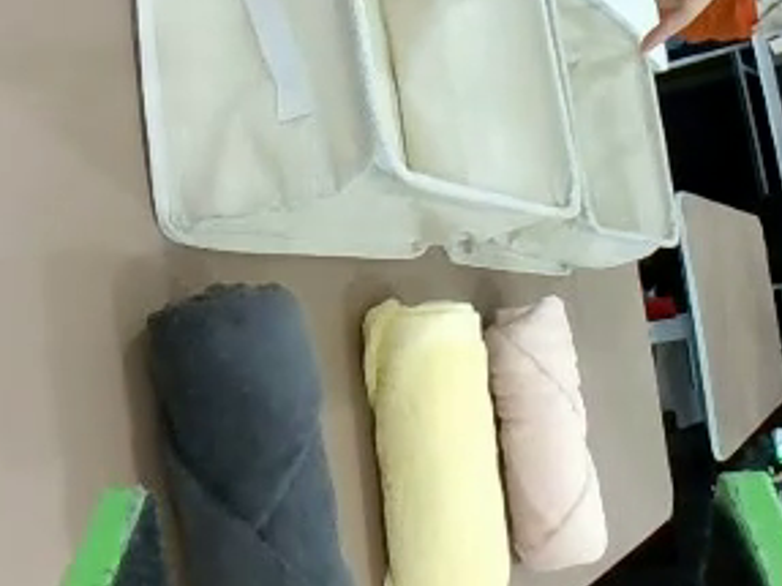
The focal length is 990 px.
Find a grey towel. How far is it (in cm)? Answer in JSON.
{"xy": [262, 502], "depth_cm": 41.9}
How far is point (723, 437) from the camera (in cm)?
209.6
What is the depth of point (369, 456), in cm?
61.3
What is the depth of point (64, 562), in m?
0.385
